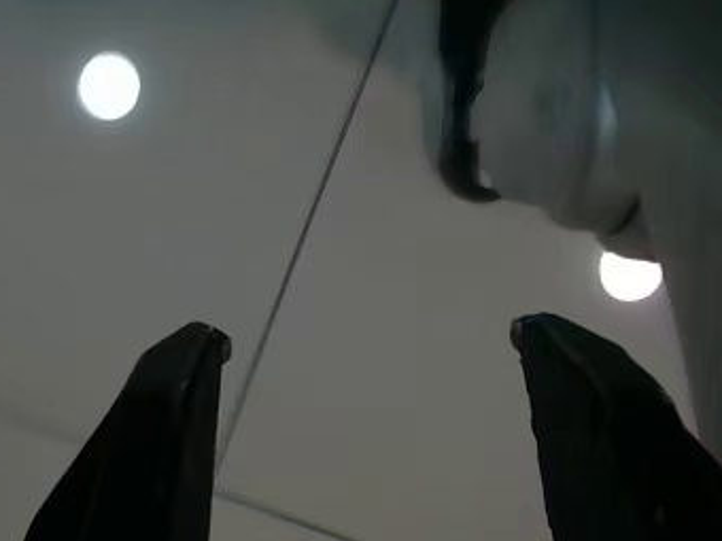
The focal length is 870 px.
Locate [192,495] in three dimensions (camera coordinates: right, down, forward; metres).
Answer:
(-0.017, 0.022, 0.083)

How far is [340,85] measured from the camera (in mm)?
601

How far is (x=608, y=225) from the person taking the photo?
9.09 inches

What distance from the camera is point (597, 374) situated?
0.301 feet

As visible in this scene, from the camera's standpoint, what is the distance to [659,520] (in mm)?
76

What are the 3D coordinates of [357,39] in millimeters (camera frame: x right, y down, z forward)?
(-3, -161, 588)

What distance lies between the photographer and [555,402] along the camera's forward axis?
0.10 meters

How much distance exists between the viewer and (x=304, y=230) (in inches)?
25.23

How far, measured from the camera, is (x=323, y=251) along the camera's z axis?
64.5 centimetres

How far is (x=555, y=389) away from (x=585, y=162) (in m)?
0.13

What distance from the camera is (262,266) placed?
65.1cm

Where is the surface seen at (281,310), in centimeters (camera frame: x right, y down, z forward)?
(-6.3, 3.0, 66.3)

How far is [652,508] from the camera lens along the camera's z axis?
0.08 meters
